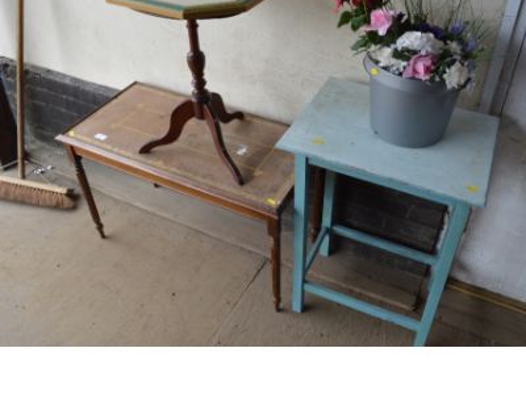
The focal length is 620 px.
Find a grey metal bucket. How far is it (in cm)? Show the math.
Position in the image: (408, 108)
Opposite edges: (370, 87), (446, 128)
Size in the image = √((446 - 370)² + (128 - 87)²) = 86 px
Actual size ≈ 23.6 cm
Distance from the camera = focal length × actual size / size in the image = 620 × 23.6 / 86 = 170.1 cm
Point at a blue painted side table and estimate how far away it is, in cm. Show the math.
Position in the image: (389, 168)
Opposite edges: (310, 103), (450, 268)
Size in the image = √((450 - 310)² + (268 - 103)²) = 216 px
Actual size ≈ 61.5 cm
Distance from the camera = focal length × actual size / size in the image = 620 × 61.5 / 216 = 176.5 cm
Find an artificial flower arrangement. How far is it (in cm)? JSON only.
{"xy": [412, 30], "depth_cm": 164.5}
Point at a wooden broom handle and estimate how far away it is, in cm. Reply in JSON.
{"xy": [20, 57], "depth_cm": 251.3}
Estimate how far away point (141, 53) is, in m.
2.42
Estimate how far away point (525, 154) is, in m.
1.94
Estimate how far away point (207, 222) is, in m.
2.63
